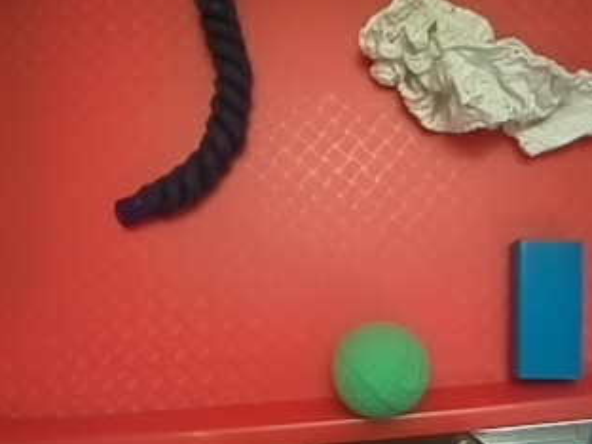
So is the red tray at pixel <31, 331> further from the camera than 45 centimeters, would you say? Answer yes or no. no
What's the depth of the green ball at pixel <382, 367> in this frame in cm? About 24.1 centimeters.
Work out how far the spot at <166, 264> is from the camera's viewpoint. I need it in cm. Estimated at 28.6 centimeters.
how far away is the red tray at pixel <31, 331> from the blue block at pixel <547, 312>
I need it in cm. ~22.8 centimeters
